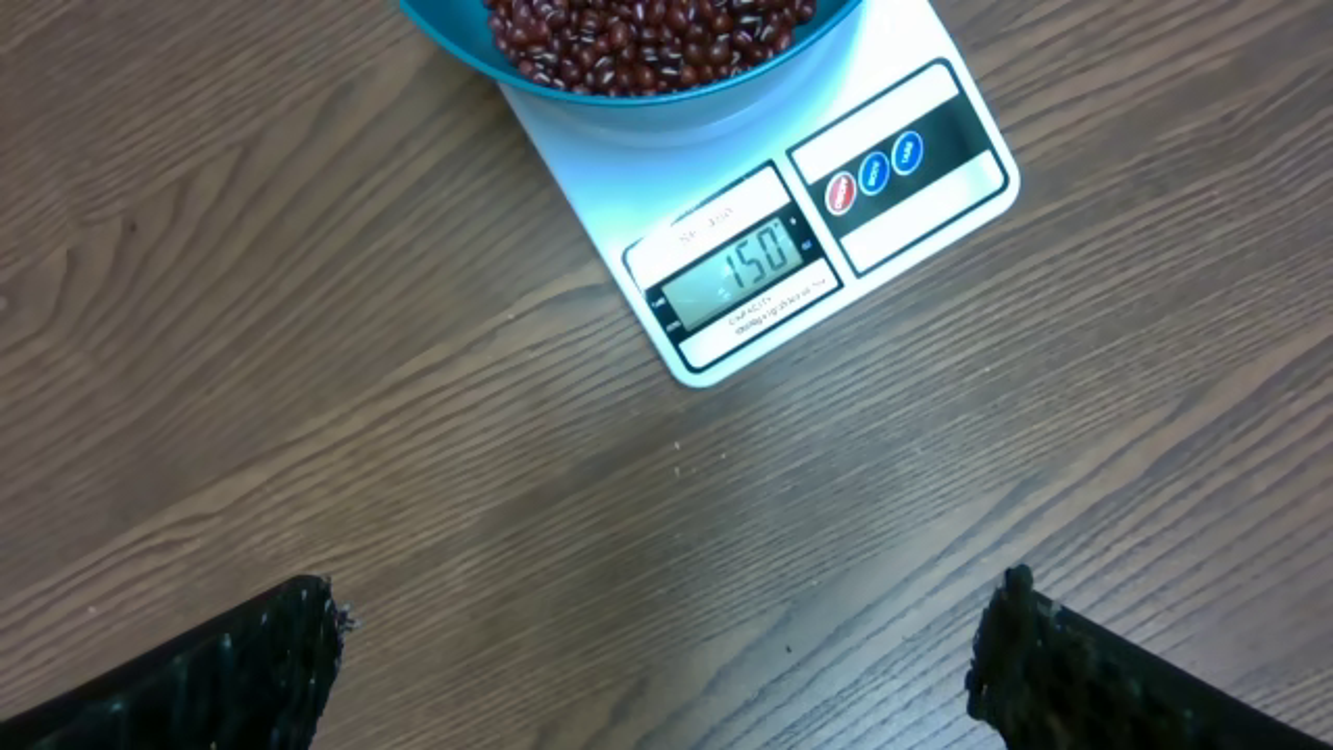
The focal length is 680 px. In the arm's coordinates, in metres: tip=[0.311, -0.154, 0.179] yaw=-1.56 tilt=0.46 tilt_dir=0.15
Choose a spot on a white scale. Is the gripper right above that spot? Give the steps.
White scale: at (761, 207)
Spot straight below the gripper: (696, 457)
Offset right in the image ≈ 0.024 m
Offset up in the image ≈ 0.098 m
Image right, in the arm's axes = (cos(yaw), sin(yaw)) = (cos(-1.56), sin(-1.56)) = (0.011, -1.000)
Image up, in the arm's axes = (-sin(yaw), cos(yaw)) = (1.000, 0.011)
Move = offset right · image right + offset up · image up = 0.024 · (0.011, -1.000) + 0.098 · (1.000, 0.011) = (0.098, -0.023) m
New position = tip + move = (0.311, -0.154) + (0.098, -0.023) = (0.409, -0.177) m
Length of the move = √(0.098² + (-0.023)²) = 0.101 m
Lined up (within 0.02 m)? 0.101 ≥ 0.02, so no
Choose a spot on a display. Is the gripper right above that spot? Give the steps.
Display: at (742, 269)
Spot straight below the gripper: (696, 457)
Offset right in the image ≈ 0.018 m
Offset up in the image ≈ 0.075 m
Image right, in the arm's axes = (cos(yaw), sin(yaw)) = (cos(-1.56), sin(-1.56)) = (0.011, -1.000)
Image up, in the arm's axes = (-sin(yaw), cos(yaw)) = (1.000, 0.011)
Move = offset right · image right + offset up · image up = 0.018 · (0.011, -1.000) + 0.075 · (1.000, 0.011) = (0.075, -0.017) m
New position = tip + move = (0.311, -0.154) + (0.075, -0.017) = (0.386, -0.171) m
Length of the move = √(0.075² + (-0.017)²) = 0.077 m
Lined up (within 0.02 m)? 0.077 ≥ 0.02, so no
